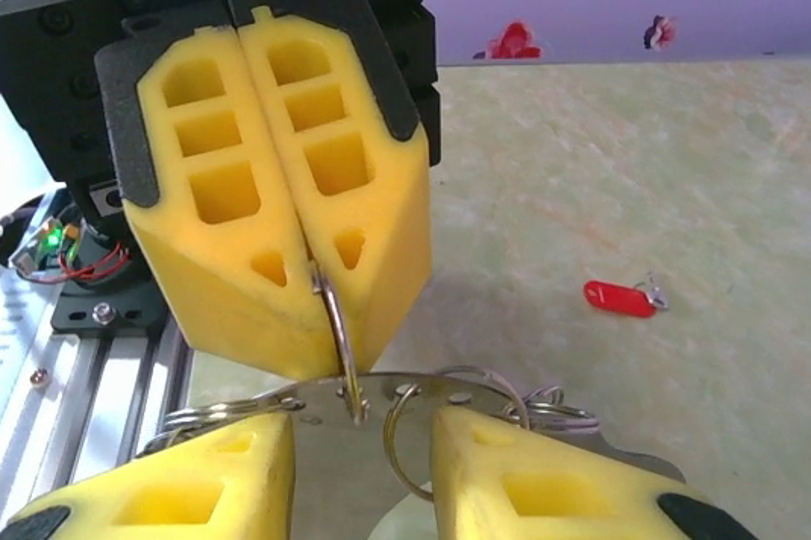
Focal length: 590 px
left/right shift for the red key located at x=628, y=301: Right: 17.9 cm.
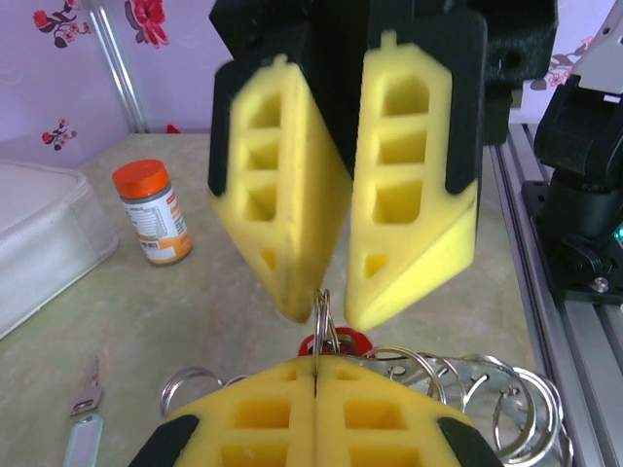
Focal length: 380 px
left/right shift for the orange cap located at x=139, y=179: Left: 17.5 cm.
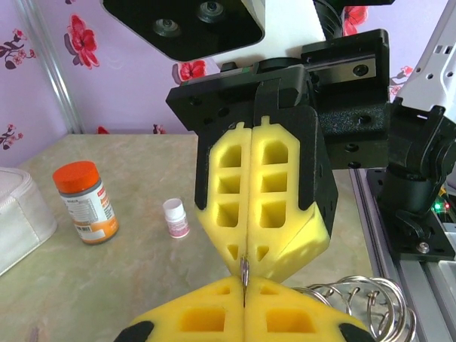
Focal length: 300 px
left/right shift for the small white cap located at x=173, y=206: Left: 9.6 cm.
